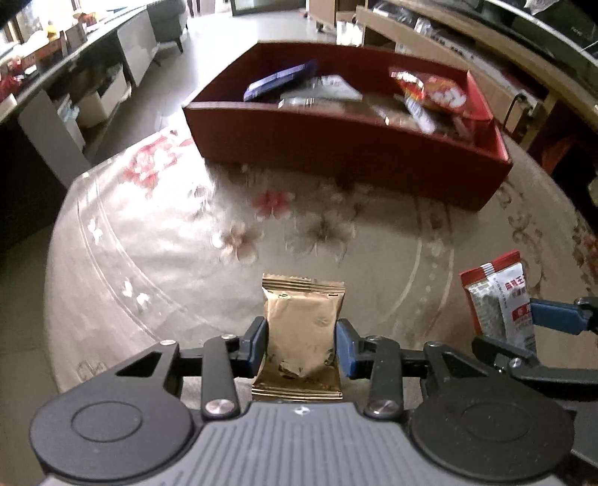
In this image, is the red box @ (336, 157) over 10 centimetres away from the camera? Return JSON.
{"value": true}
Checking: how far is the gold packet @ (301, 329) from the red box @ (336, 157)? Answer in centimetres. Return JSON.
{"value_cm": 14.1}
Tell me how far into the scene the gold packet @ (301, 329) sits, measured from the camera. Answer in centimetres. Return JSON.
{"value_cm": 14.0}
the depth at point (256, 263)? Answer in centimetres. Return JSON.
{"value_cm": 20.3}
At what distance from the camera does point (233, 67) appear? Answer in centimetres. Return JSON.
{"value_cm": 24.7}
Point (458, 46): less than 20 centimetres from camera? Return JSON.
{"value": false}
